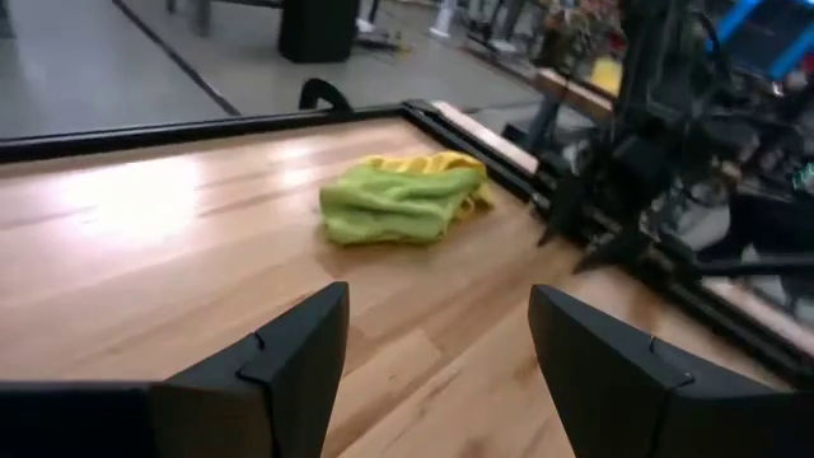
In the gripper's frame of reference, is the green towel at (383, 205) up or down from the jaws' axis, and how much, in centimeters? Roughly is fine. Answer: down: 7 centimeters
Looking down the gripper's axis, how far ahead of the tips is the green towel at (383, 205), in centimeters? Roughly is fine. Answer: 35 centimeters
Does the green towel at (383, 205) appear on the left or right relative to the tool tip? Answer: left
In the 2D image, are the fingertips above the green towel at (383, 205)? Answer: no
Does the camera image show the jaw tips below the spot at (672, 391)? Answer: no
